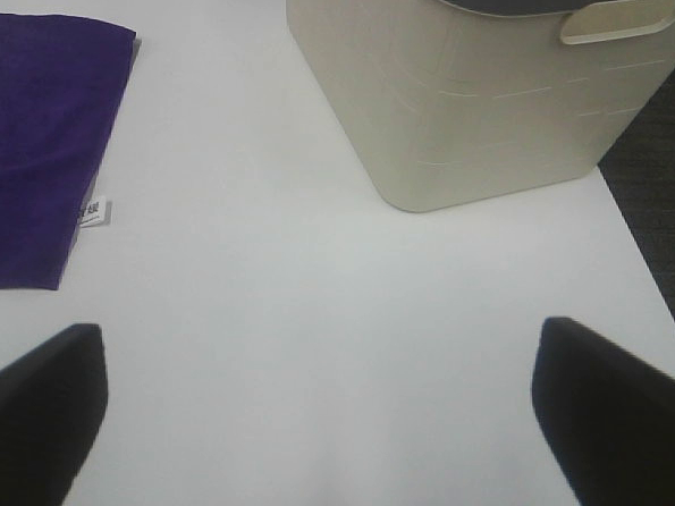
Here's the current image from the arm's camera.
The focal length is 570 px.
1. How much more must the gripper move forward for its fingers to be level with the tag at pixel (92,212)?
Approx. 30.9 cm.
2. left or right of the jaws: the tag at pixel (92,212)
Left.
